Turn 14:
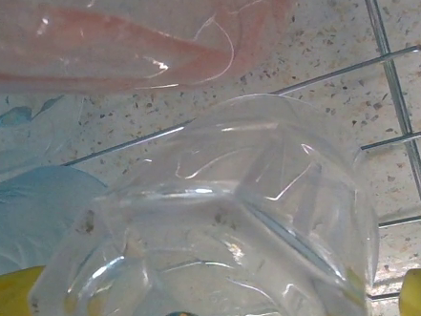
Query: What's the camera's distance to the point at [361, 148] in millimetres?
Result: The depth is 161 mm.
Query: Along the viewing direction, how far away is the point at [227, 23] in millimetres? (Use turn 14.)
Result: Approximately 165 mm.
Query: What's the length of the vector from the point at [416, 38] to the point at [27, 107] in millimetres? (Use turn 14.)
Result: It comes to 191 mm.
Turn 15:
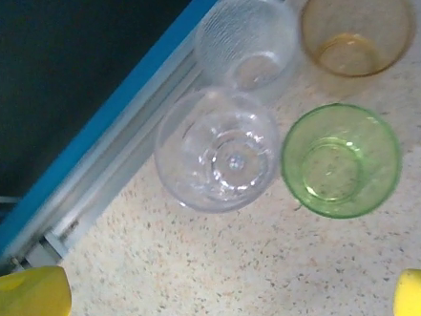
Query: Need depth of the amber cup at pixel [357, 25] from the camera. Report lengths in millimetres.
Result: I'd estimate 316 mm.
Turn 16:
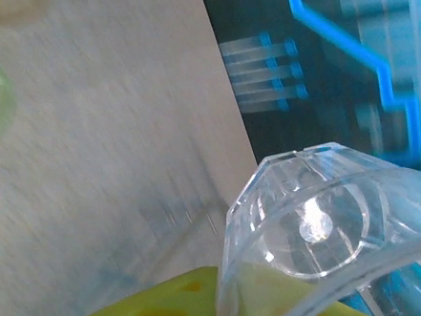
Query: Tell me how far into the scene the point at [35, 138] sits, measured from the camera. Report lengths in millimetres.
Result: Depth: 375 mm.
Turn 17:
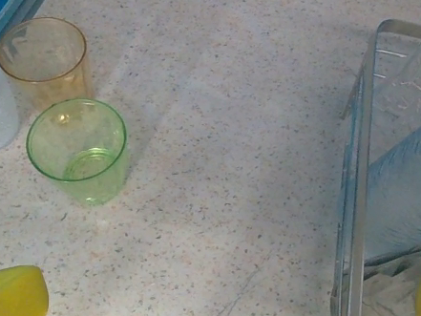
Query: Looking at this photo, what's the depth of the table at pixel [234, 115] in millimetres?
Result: Its depth is about 401 mm.
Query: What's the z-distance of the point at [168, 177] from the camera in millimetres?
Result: Roughly 362 mm.
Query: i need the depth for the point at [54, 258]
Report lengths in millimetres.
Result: Around 320 mm.
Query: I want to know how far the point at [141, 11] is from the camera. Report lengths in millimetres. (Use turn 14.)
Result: It's about 173 mm away.
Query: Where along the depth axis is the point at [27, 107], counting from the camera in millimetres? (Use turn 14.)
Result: Depth: 201 mm.
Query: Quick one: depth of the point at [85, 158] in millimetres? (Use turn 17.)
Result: Roughly 360 mm.
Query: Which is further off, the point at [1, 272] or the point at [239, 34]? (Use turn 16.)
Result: The point at [239, 34] is deeper.
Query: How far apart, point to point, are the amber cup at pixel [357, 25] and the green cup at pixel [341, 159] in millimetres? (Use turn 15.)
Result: About 119 mm, straight-line.
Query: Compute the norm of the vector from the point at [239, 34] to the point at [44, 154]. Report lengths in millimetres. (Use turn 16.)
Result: Around 366 mm.
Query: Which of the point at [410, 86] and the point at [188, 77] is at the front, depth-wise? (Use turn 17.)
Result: That would be the point at [410, 86].
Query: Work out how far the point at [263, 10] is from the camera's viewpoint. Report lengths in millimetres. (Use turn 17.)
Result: It's 478 mm away.
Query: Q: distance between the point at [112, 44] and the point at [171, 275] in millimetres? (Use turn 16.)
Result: Roughly 322 mm.
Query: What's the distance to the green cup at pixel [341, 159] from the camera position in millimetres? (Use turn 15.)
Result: Close to 303 mm.
